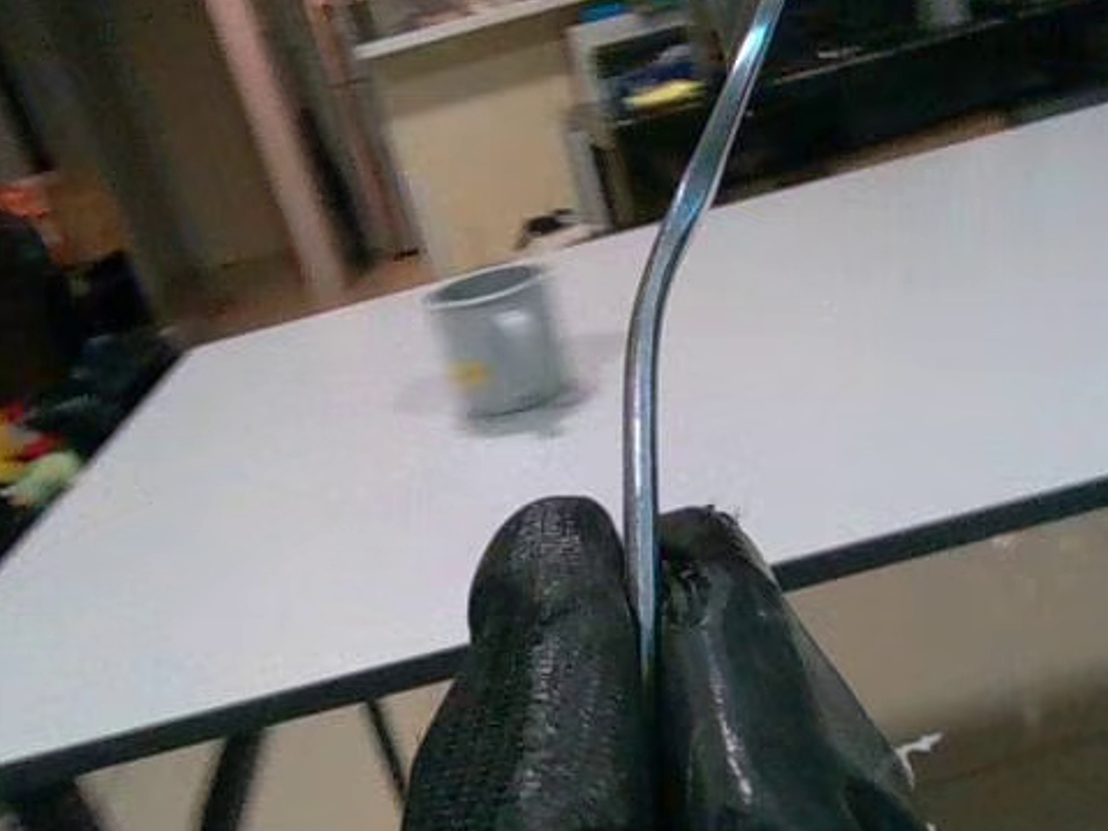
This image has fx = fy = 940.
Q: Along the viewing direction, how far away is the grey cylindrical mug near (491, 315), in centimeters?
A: approximately 54.7 centimeters
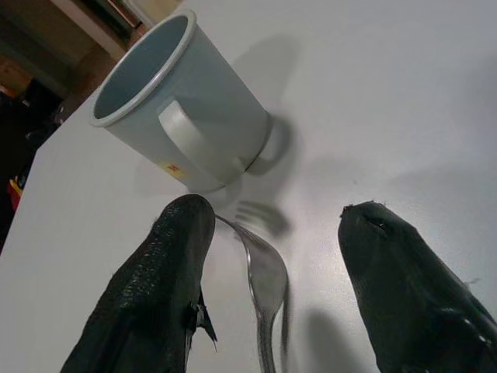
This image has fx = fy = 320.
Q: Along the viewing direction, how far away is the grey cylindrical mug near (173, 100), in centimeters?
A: approximately 16.8 centimeters
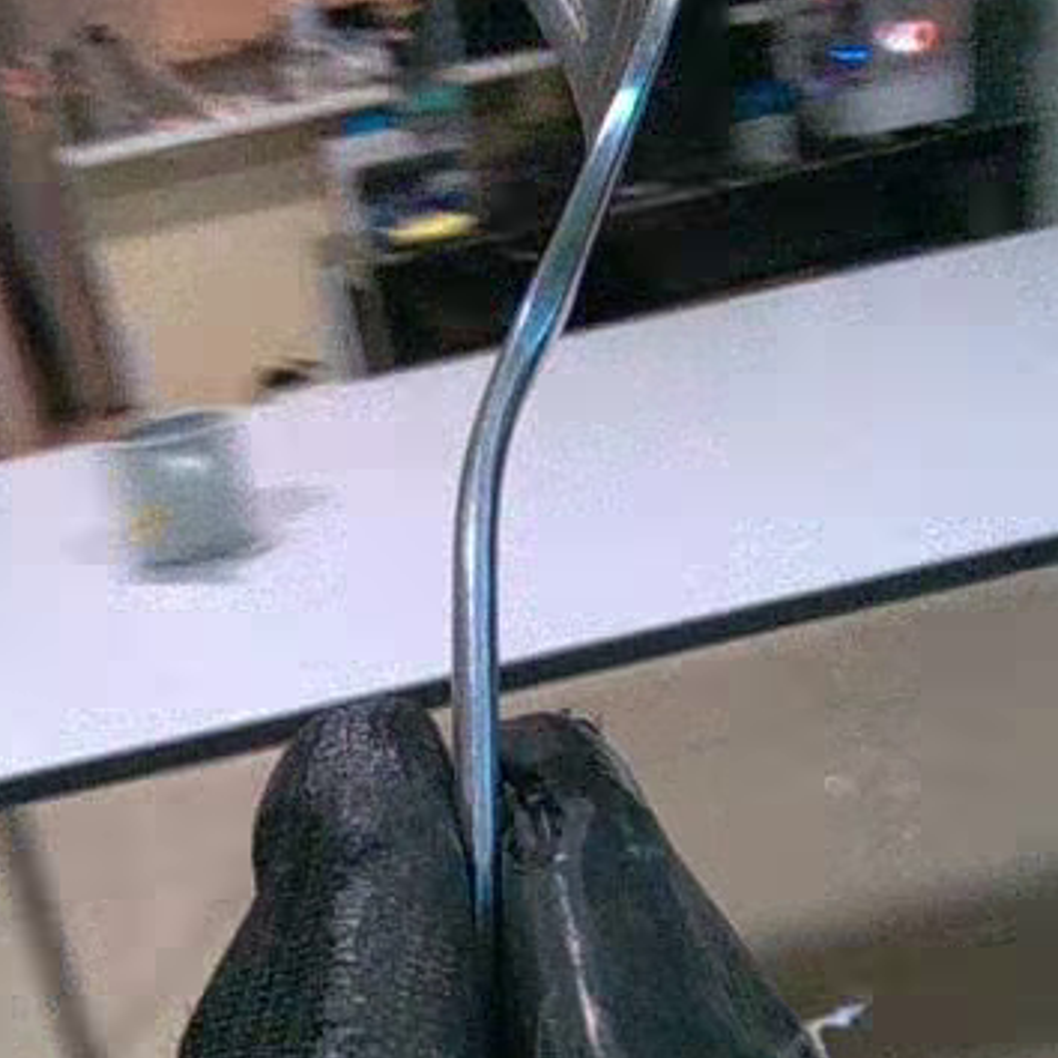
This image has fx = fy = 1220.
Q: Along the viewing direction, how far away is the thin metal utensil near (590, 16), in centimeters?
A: approximately 10.5 centimeters
